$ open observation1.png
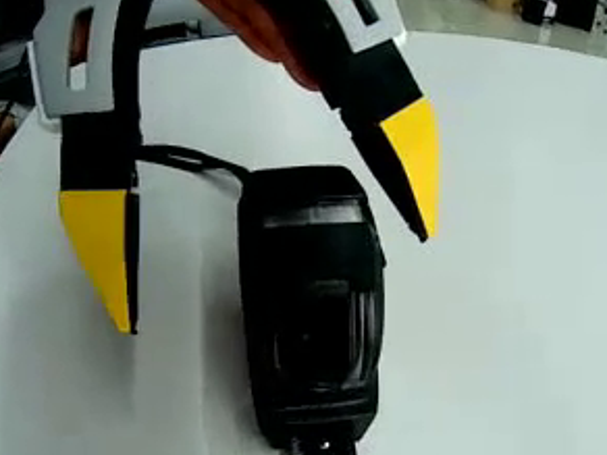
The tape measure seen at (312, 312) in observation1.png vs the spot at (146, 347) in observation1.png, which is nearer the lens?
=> The tape measure seen at (312, 312) in observation1.png
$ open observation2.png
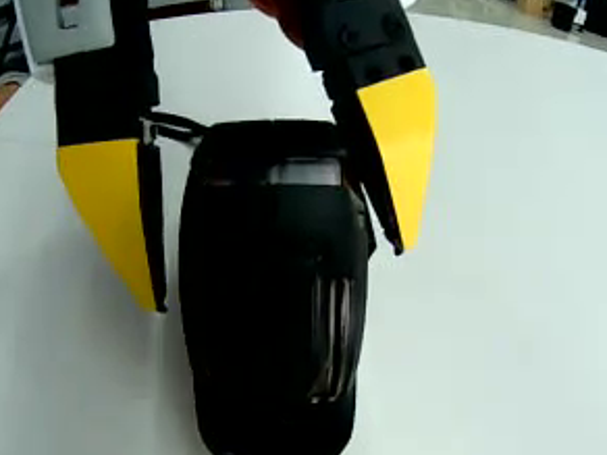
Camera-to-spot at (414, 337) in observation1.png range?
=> Approximately 7.6 inches
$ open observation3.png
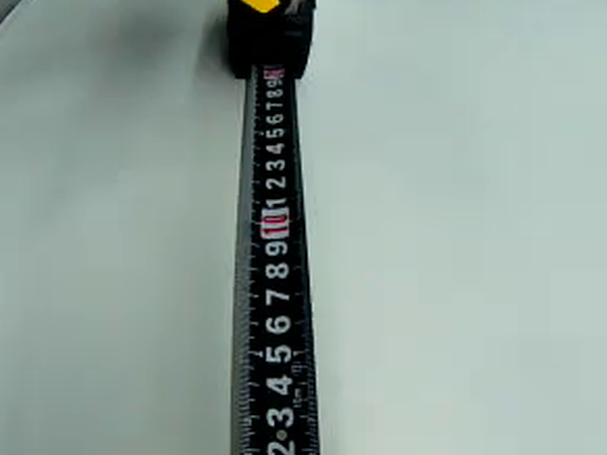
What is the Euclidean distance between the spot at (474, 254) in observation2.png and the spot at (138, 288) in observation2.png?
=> Approximately 6.0 inches
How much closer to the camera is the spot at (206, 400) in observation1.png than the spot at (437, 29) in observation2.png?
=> 11.3 inches
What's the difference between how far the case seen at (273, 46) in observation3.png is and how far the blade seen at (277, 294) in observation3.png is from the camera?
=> Approximately 2.9 inches
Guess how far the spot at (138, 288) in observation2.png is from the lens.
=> Approximately 4.4 inches
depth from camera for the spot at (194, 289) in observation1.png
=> Approximately 8.4 inches
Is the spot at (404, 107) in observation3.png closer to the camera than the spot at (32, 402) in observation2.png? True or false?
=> False
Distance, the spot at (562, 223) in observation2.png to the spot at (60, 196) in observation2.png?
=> Approximately 11.1 inches
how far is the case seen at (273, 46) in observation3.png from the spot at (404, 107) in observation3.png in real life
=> Approximately 2.9 inches
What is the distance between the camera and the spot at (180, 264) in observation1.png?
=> Approximately 8.9 inches
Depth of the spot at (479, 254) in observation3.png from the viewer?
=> Approximately 6.8 inches
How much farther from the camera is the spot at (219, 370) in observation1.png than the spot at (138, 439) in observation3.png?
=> 2.2 inches
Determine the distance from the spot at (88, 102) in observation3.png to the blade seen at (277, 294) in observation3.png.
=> Approximately 6.6 inches
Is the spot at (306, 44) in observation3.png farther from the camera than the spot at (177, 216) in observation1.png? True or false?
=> False
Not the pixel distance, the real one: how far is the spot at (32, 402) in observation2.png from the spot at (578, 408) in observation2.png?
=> Approximately 8.4 inches
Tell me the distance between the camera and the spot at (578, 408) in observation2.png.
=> Approximately 5.5 inches
